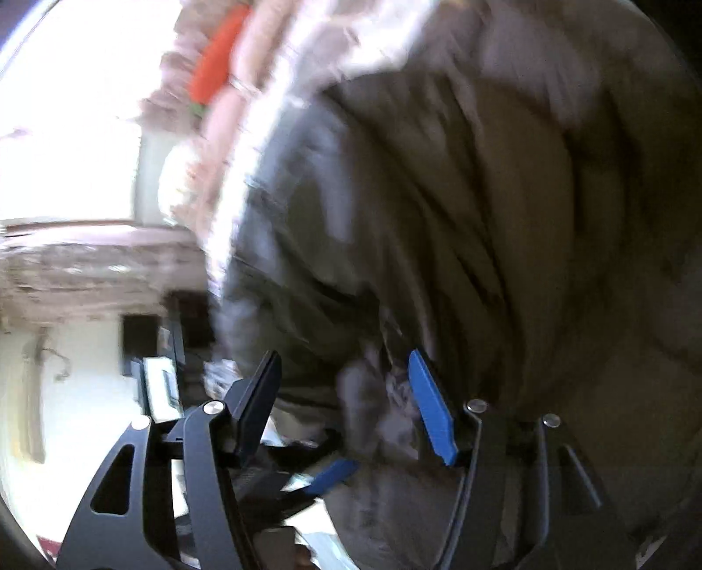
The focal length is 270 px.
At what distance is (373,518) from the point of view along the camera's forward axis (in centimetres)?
24.3

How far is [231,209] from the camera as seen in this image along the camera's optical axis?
80.3 centimetres

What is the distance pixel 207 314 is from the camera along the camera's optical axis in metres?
1.654

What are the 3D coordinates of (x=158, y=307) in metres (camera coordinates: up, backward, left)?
(-0.146, -1.579, 1.346)

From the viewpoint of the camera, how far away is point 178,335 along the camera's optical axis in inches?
56.50

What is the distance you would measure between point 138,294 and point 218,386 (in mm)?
844

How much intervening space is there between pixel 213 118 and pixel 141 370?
1.388m

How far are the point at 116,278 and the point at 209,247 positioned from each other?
80.8 centimetres

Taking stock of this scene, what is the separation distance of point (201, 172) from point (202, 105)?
1.266ft

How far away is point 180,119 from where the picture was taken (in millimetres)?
889

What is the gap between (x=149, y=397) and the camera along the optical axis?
1.123 meters

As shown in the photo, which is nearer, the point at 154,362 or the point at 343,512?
the point at 343,512

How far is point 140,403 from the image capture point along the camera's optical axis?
42.32 inches

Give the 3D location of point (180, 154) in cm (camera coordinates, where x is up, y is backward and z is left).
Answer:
(53.7, -84.6, 68.1)

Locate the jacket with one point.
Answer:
(504, 228)

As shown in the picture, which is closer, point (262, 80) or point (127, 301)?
point (262, 80)

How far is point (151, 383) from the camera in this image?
46.31 inches

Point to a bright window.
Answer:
(66, 131)

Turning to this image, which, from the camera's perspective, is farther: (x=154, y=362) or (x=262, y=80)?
(x=154, y=362)
